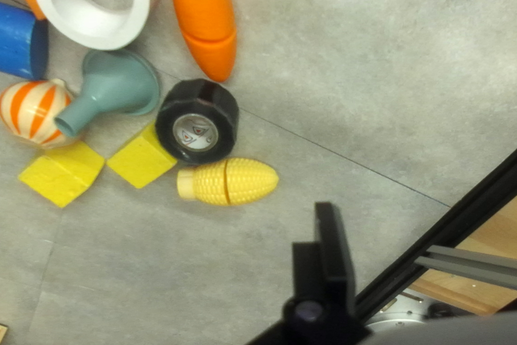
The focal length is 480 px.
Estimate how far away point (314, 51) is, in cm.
32.3
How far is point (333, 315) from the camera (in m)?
0.104
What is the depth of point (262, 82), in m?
0.339
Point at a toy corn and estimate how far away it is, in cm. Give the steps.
Location: (228, 182)
Endpoints: (176, 187), (278, 177)
Size in the image = sqrt((278 - 176)^2 + (187 - 177)^2) = 102 px
Real size: about 8.0 cm
Depth = focal length * real size / size in the image = 480 * 8.0 / 102 = 37.6 cm
